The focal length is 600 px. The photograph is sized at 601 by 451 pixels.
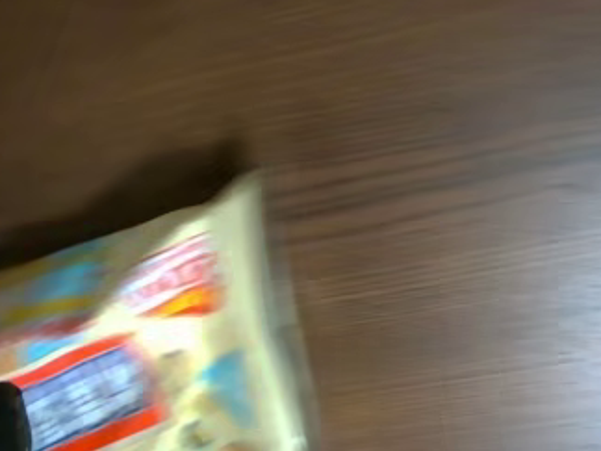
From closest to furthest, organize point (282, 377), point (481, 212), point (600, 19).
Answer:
1. point (600, 19)
2. point (481, 212)
3. point (282, 377)

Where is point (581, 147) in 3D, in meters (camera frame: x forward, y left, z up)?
(0.211, -0.101, 0.028)

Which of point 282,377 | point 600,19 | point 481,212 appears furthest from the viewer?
point 282,377

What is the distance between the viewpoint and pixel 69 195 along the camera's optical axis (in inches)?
9.16

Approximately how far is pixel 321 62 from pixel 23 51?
4.20 inches

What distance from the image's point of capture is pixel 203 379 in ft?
0.75

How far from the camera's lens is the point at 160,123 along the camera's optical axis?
0.22 metres

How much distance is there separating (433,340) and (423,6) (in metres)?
0.13

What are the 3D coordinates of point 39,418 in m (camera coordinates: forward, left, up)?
(0.232, 0.098, -0.073)

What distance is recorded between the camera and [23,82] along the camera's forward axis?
218 millimetres

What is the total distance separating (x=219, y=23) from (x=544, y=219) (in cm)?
13.8

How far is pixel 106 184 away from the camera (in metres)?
0.23

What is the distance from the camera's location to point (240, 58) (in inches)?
8.20

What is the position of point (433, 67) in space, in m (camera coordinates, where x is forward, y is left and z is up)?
(0.205, -0.046, 0.055)

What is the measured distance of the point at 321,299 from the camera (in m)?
0.24

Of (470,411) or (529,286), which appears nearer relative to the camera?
(529,286)

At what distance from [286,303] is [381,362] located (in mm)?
47

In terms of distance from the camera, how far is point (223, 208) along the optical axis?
0.21 meters

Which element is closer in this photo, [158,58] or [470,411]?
[158,58]

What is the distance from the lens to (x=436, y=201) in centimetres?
22.2

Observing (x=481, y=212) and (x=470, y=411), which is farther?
(x=470, y=411)

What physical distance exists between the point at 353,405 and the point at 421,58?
14.6 centimetres

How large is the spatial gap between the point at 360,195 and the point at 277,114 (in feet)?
0.14
